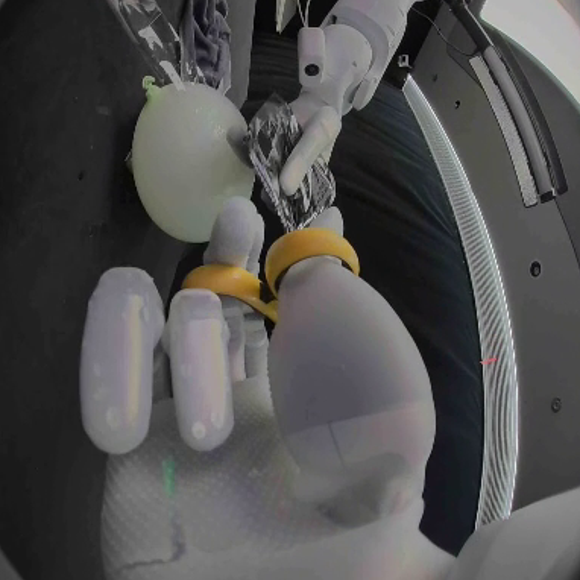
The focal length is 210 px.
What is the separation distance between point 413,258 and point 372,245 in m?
0.30

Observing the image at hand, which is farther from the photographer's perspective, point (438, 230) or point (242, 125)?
point (438, 230)

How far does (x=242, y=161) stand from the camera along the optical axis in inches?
8.02

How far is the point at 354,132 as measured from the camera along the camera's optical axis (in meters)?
1.28

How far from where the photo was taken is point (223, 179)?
197mm

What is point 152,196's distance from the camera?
0.18 meters

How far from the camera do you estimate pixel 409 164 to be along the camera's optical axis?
1362mm

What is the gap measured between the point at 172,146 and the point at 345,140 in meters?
1.36

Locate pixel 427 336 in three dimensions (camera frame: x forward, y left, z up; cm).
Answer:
(93.8, -72.3, -20.0)

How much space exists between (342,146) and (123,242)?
1.31 meters

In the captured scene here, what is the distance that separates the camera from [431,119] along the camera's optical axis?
4.997 ft

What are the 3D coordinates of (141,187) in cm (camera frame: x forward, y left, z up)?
(17.6, 16.0, 8.9)

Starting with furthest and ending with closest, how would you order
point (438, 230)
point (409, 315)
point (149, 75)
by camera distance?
point (438, 230)
point (409, 315)
point (149, 75)

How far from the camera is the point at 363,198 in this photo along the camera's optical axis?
107.9 centimetres

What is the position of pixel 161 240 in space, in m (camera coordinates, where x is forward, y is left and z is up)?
(0.315, 0.227, 0.069)

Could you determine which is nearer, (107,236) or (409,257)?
(107,236)

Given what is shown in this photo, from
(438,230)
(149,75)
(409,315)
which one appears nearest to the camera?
(149,75)

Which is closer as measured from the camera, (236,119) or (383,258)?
(236,119)

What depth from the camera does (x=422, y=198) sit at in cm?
127.0

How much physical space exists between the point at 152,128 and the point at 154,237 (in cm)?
17.7

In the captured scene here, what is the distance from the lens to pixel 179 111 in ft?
0.49

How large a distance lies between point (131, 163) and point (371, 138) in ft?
5.26

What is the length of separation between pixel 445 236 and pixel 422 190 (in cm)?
32.4
